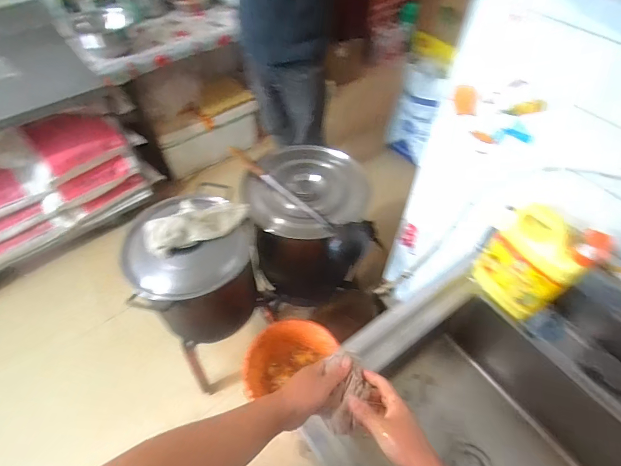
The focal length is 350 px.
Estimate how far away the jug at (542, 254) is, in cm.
68.0
